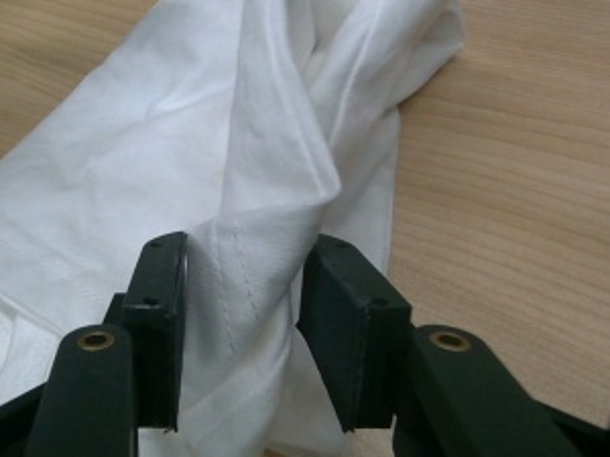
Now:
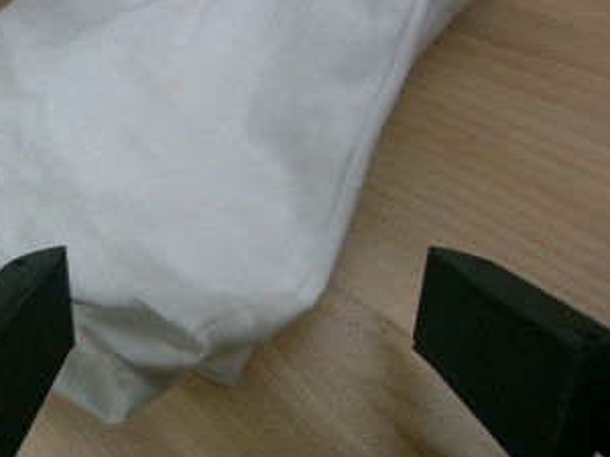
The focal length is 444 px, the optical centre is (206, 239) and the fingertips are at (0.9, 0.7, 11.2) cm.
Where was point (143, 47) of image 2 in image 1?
[187, 141]
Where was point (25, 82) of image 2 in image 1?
[72, 178]
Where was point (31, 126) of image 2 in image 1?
[85, 218]
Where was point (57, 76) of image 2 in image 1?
[104, 169]
